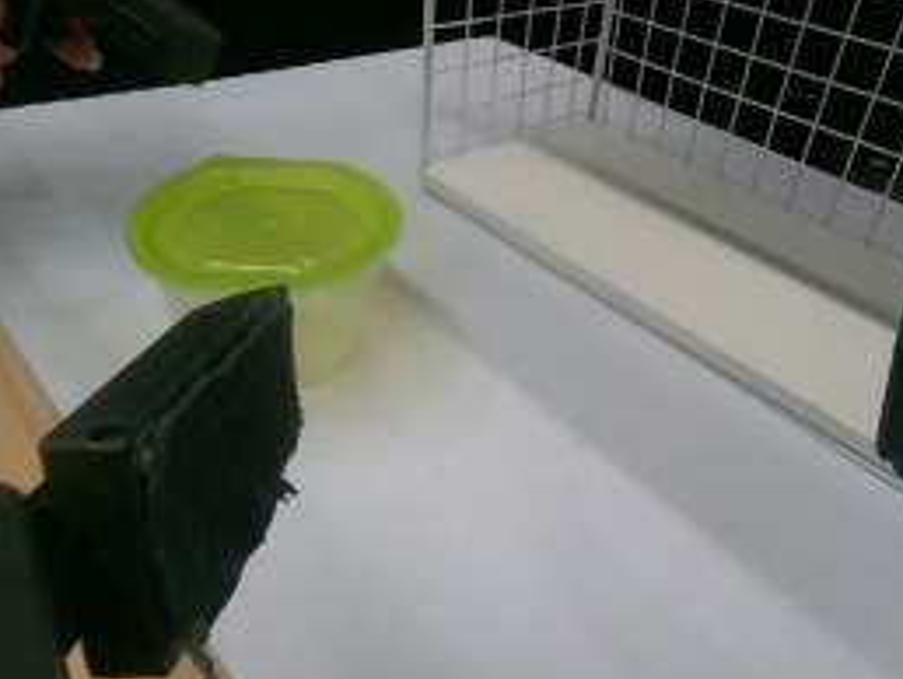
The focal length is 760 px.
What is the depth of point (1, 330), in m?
0.326
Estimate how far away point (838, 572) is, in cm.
26.0
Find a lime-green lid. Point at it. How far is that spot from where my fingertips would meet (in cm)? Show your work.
Where the fingertips would meet: pixel (573, 341), depth: about 11.2 cm
Lime-green lid: pixel (250, 222), depth: about 30.2 cm
Ahead = object depth - fingertip depth = 30.2 - 11.2 = 19.0 cm
Right of the fingertips: about -11.3 cm
Down from the fingertips: about -3.6 cm
Total distance = sqrt(ahead^2 + right^2 + down^2) = sqrt(19.0^2 + (-11.3)^2 + (-3.6)^2) = 22.4 cm
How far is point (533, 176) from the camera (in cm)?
46.1
